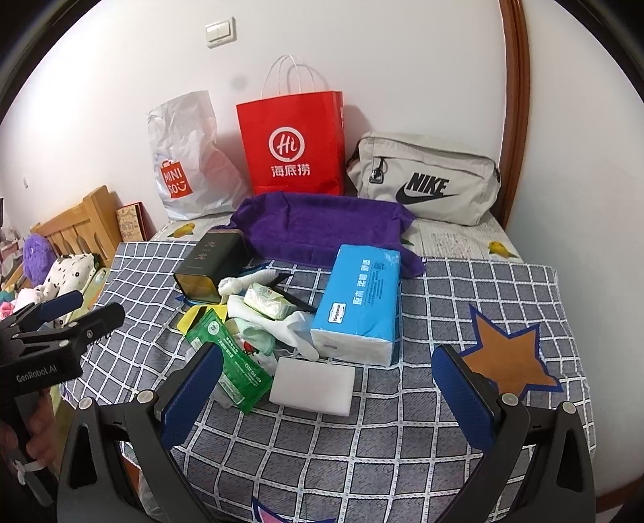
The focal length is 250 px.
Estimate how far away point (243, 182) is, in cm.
59.2
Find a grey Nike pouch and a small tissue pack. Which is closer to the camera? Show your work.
Grey Nike pouch: pixel (427, 177), depth: about 47.1 cm
Small tissue pack: pixel (268, 302), depth: about 27.7 cm
Depths: 27.7 < 47.1
Closer: small tissue pack
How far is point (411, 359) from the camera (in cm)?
26.8
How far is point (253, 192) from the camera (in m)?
0.612
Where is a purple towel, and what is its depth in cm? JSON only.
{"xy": [322, 225], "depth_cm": 50.3}
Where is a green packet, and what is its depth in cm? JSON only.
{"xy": [230, 362], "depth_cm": 25.5}
